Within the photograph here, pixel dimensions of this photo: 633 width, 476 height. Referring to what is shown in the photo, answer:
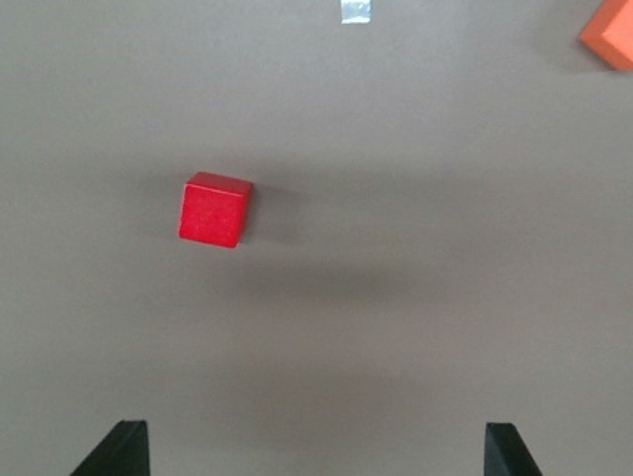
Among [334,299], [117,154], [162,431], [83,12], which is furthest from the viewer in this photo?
[162,431]

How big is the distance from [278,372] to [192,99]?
0.275 metres

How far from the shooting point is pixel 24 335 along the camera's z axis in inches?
22.49

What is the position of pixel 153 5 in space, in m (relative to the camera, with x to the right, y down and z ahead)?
(-0.134, -0.193, 0.474)

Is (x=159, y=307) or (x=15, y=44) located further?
(x=159, y=307)

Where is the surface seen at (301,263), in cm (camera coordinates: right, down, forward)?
(-1.4, 2.3, 54.3)

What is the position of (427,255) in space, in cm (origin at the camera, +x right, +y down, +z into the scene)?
(10.6, 1.7, 53.7)

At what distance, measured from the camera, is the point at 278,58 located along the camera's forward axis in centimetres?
48.5

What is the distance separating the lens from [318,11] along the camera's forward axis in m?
0.472

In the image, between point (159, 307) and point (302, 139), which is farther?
point (159, 307)

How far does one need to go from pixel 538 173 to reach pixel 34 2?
45.6cm

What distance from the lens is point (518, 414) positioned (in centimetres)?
58.9

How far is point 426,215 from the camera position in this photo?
525 millimetres

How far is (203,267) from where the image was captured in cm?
54.6

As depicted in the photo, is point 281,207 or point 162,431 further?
point 162,431

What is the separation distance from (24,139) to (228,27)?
20.6 cm

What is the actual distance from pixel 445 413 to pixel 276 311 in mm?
208

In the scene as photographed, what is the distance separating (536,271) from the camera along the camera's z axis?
54.0 cm

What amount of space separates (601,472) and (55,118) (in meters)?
0.657

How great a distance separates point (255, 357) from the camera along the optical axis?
22.61 inches

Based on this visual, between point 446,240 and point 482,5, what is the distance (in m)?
0.211

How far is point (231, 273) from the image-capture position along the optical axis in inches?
21.56

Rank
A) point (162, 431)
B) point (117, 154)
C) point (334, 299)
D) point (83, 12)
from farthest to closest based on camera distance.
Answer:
1. point (162, 431)
2. point (334, 299)
3. point (117, 154)
4. point (83, 12)
